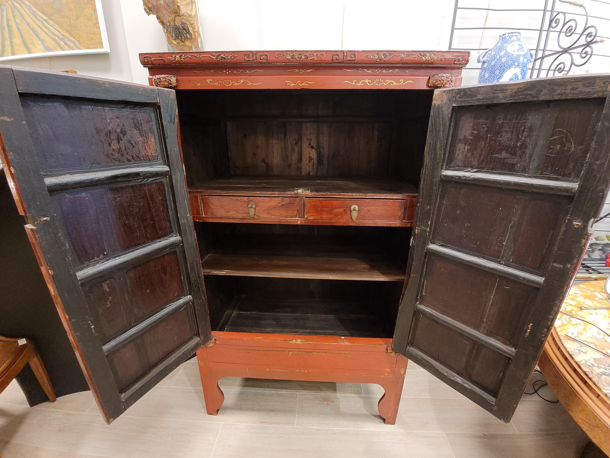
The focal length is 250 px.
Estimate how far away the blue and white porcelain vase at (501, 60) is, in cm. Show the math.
Edge pixels: (477, 58), (531, 58)
Actual span: about 24.0 cm
Span in the image = 531 - 477 = 54 px
Depth = focal length * actual span / span in the image = 250 * 24.0 / 54 = 111.1 cm
